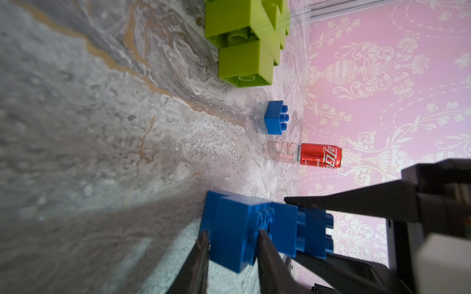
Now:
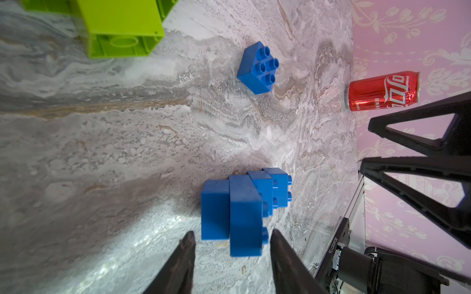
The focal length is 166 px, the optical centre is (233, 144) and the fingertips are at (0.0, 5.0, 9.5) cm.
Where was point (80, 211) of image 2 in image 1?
[186, 192]
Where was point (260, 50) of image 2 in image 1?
[283, 106]
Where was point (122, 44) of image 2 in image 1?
[244, 78]
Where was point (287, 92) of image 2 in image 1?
[279, 138]
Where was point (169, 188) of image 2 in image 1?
[226, 189]
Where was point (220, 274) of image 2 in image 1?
[232, 285]
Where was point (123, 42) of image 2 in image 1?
[245, 77]
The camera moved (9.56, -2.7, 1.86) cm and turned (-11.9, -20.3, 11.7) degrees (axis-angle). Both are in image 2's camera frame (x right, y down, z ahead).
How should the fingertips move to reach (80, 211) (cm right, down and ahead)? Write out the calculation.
In image 1: (186, 192)
Lens distortion: small
Corrected for the turn = (186, 192) rotated by (11.9, 20.3, -11.7) degrees = (253, 157)
Disparity in x = 253 - 80 = 173 px
Pixels from centre = 253 - 233 = 20 px
Depth = (focal length * move right - pixels from centre * move ahead) / disparity = (166 * 9.56 - 20 * 1.86) / 173 = (1586.96 - 37.2) / 173 = 1549.76 / 173 = 9.0 cm
Right of the camera ≈ -8.3 cm
Down from the camera ≈ 3.4 cm
From the fingertips = (right, down, depth) - fingertips = (-8.3, 3.4, 9.0) - (0.0, 5.0, 9.5) = (-8.3, -1.6, -0.5) cm
If I closed now, would that point be between the fingertips? no
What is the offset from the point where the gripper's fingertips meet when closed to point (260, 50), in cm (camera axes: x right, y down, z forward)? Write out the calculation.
In image 1: (283, 106)
Lens distortion: small
Corrected for the turn = (283, 106) rotated by (11.9, 20.3, -11.7) degrees = (350, 35)
Disparity in x = 350 - 260 = 90 px
Pixels from centre = 350 - 233 = 117 px
Depth = (focal length * move right - pixels from centre * move ahead) / disparity = (166 * 9.56 - 117 * 1.86) / 90 = (1586.96 - 217.62) / 90 = 1369.34 / 90 = 15.2 cm
Right of the camera ≈ 2.4 cm
Down from the camera ≈ -8.1 cm
From the fingertips = (right, down, depth) - fingertips = (2.4, -8.1, 15.2) - (0.0, 5.0, 9.5) = (2.4, -13.1, 5.7) cm
If I closed now, would that point be between the fingertips? no
